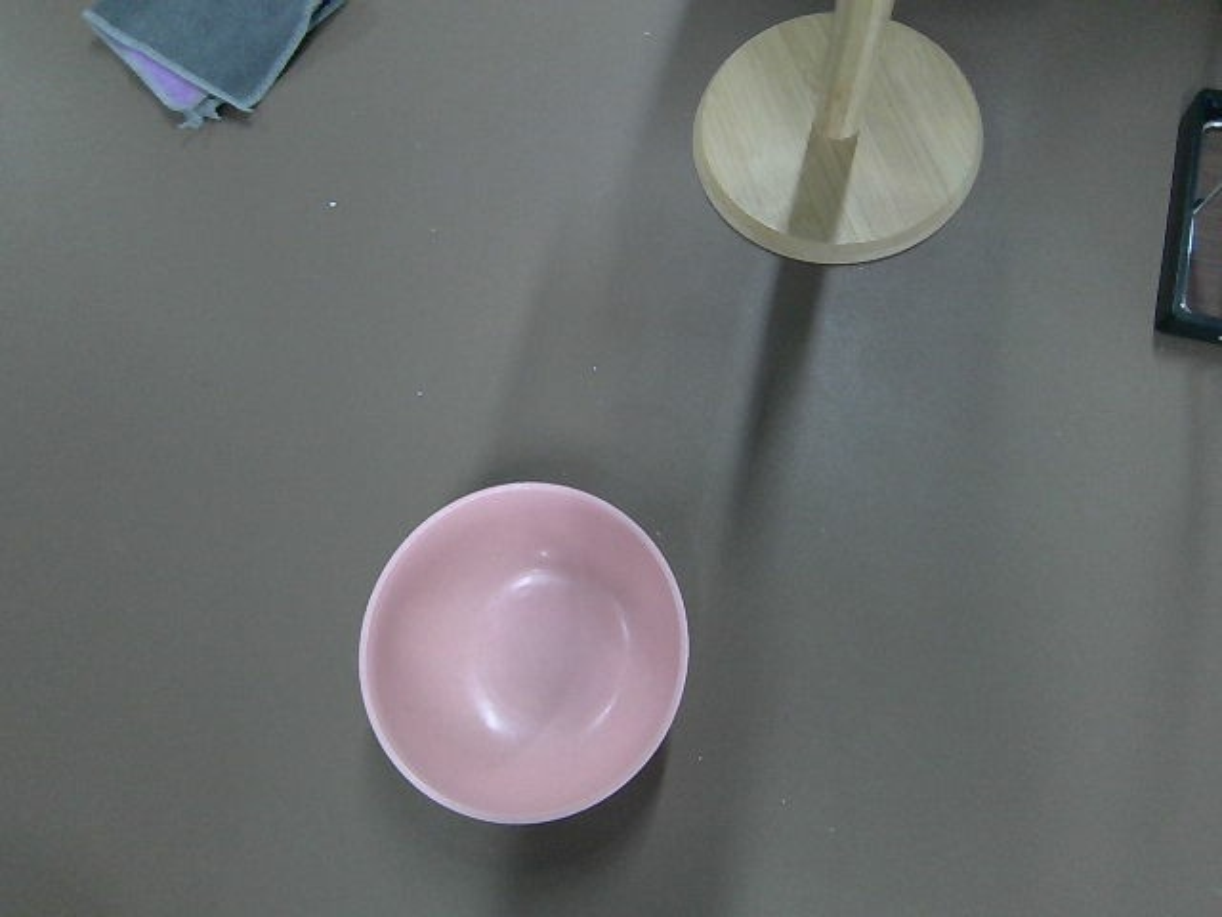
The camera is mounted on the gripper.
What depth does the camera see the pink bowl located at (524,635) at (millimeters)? 412 millimeters from the camera.
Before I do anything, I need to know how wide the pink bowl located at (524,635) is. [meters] About 0.13 meters, judging by the image.
